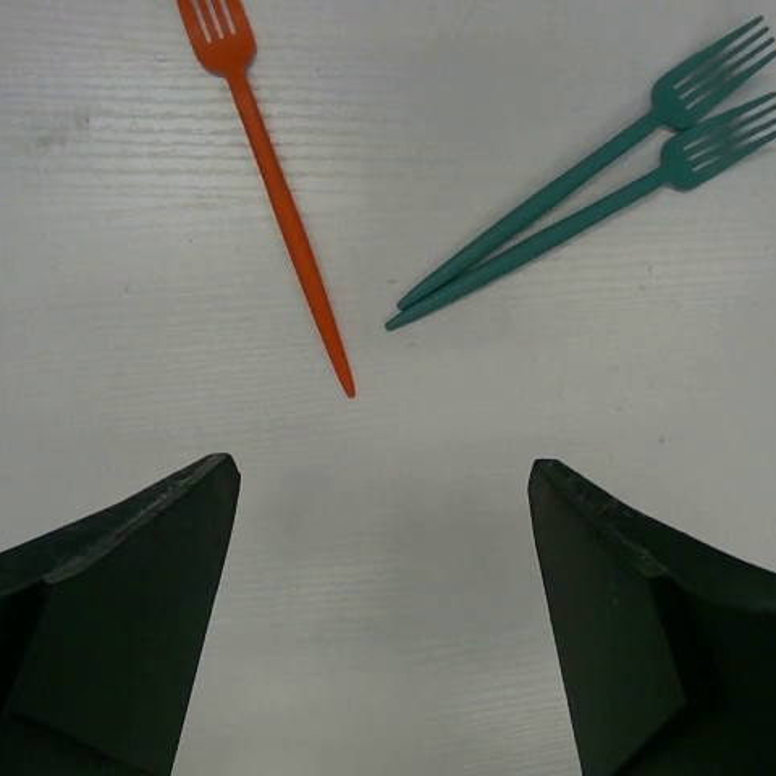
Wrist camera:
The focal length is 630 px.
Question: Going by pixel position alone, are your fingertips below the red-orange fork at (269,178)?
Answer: yes

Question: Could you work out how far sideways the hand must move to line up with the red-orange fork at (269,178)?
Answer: left: 4.7 cm

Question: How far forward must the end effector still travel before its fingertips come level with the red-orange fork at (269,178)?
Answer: about 13.2 cm

